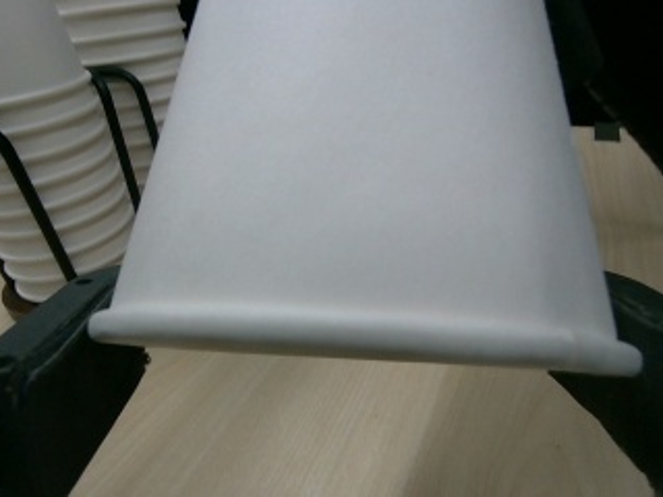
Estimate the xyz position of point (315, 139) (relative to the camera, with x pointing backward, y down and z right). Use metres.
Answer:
(-0.062, -0.015, -0.002)

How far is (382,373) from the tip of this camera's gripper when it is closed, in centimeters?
11.8

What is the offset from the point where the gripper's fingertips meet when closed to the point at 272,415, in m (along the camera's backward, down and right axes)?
(-0.088, 0.068, -0.031)

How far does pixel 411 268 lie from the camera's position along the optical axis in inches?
2.23

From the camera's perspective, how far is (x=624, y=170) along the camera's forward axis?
370 mm

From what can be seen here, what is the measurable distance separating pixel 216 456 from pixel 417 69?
17.8cm

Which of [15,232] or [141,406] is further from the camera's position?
[15,232]

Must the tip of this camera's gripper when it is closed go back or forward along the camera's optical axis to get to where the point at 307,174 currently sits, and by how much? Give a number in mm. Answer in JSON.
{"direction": "back", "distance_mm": 53}

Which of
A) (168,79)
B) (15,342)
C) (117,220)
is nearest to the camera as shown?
(15,342)

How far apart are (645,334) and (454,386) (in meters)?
0.15

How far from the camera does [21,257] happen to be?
0.814 feet

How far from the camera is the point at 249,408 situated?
0.21m

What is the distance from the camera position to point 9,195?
0.742 feet

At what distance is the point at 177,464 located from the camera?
0.606ft

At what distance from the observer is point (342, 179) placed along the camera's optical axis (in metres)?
0.06

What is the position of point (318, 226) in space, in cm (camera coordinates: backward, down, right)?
(-5.9, -0.3, -0.2)

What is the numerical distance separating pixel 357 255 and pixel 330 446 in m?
0.15

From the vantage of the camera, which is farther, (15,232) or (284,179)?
(15,232)

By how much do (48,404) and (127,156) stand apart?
249 mm

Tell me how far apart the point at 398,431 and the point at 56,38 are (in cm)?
25.3

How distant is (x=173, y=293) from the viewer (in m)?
0.06

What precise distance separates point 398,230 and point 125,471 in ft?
0.61

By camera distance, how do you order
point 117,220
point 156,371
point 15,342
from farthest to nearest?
point 117,220 → point 156,371 → point 15,342

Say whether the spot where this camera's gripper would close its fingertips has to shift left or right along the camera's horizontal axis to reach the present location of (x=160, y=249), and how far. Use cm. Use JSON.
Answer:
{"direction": "left", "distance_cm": 2.9}

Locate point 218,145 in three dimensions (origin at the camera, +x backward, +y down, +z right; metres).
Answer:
(-0.066, -0.015, -0.017)

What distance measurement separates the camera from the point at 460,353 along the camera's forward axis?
0.05 meters

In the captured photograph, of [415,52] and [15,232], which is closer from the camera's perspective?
[415,52]
